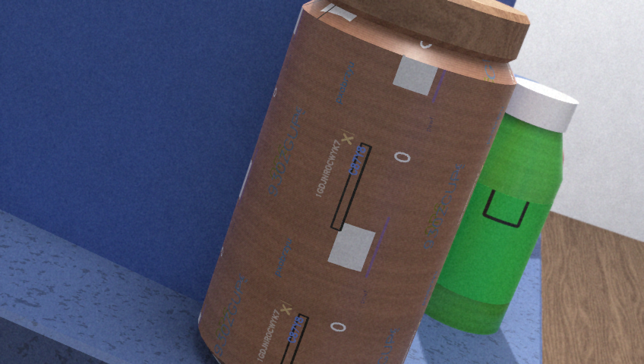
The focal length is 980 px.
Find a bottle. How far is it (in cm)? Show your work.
Position in the image: (504, 211)
Edge pixels: (460, 329), (554, 90)
Size in the image = √((554 − 460)² + (329 − 90)²) = 257 px
Real size ≈ 10.8 cm
Depth = focal length × real size / size in the image = 980 × 10.8 / 257 = 41.2 cm
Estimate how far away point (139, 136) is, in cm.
35.2
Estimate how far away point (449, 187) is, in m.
0.290
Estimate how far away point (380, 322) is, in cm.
29.8
